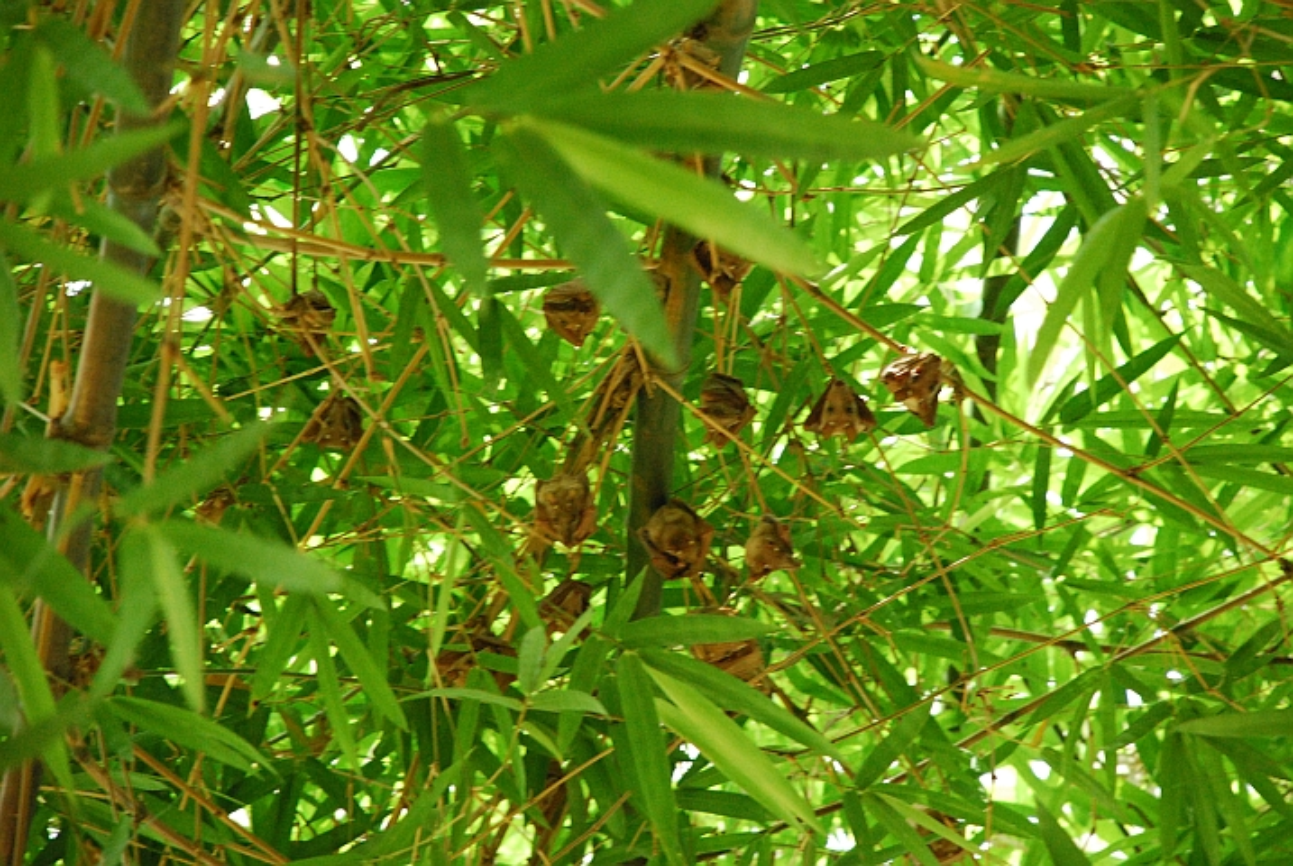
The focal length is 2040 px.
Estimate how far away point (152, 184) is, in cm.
141.2
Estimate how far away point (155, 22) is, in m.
1.38
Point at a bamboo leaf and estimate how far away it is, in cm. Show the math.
Position in the image: (675, 197)
Opposite edges: (527, 125), (819, 266)
Apparent size = √((819 - 527)² + (266 - 125)²) = 324 px
Physical size ≈ 16.6 cm
Depth = focal length · physical size / apparent size = 2040 · 16.6 / 324 = 104.5 cm
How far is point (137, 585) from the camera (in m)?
1.25
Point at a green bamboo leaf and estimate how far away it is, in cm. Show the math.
Position in the image: (725, 127)
Opposite edges: (538, 109), (917, 145)
Apparent size = √((917 - 538)² + (145 - 109)²) = 381 px
Physical size ≈ 19.8 cm
Depth = focal length · physical size / apparent size = 2040 · 19.8 / 381 = 106.0 cm
